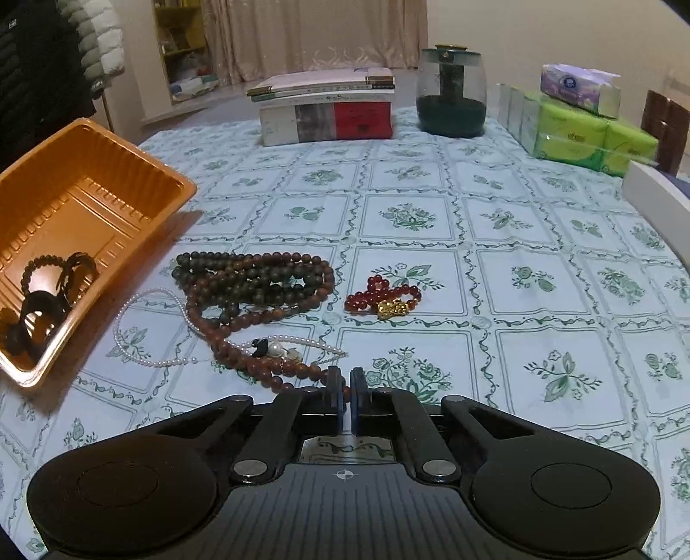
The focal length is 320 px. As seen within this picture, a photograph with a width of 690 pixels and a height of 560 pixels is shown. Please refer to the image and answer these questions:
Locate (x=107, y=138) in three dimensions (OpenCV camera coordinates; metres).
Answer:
(-0.271, -0.182, 0.258)

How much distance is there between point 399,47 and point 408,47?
57 mm

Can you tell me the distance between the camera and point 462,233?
0.835ft

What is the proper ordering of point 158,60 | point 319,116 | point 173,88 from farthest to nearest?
point 173,88, point 158,60, point 319,116

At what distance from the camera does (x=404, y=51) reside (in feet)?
4.645

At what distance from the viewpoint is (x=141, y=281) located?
245mm

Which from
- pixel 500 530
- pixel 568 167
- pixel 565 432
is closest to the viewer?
pixel 500 530

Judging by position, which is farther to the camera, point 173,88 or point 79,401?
point 173,88

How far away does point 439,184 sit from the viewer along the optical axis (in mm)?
315

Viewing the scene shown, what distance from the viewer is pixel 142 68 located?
109.3 centimetres

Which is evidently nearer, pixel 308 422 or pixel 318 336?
pixel 308 422

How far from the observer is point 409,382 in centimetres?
16.3

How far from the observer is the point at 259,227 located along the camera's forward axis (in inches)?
11.27

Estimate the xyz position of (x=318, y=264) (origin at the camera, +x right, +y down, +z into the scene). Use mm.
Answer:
(-19, -24, 234)

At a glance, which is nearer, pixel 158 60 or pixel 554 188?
pixel 554 188

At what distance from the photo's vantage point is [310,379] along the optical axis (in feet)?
0.558

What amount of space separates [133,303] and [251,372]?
0.138 meters

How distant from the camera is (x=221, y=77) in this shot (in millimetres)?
1629

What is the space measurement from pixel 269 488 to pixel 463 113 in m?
0.531

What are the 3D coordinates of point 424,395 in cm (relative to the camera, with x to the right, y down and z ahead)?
(4.1, 5.0, 15.7)

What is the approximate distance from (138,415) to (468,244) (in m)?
0.266

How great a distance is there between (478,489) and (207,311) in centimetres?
20.9

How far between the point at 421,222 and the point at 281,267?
127 millimetres
